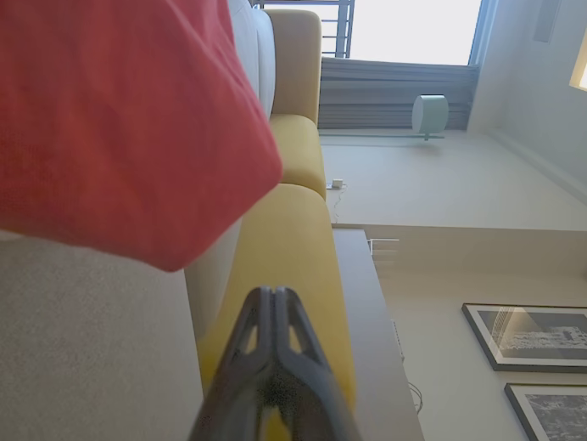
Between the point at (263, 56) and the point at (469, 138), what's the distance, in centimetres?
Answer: 214.8
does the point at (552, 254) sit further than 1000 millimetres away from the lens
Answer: yes
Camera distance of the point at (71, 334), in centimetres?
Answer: 21.4
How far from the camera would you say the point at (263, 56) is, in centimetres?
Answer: 182.6
